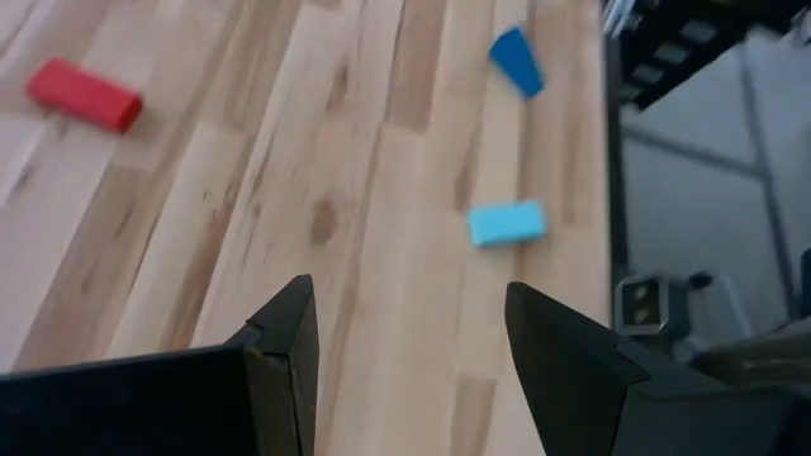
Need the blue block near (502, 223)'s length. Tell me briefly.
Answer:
6.2 cm, roughly.
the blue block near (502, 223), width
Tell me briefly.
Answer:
Around 3.1 cm, I'd say.
